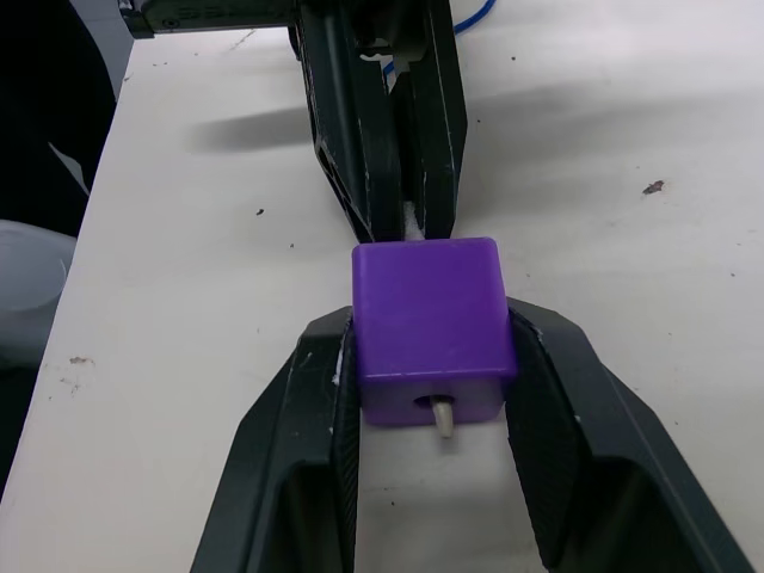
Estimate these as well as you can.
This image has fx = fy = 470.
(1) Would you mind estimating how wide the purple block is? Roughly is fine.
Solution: approximately 3 centimeters
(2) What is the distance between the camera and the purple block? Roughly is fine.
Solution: approximately 8 centimeters
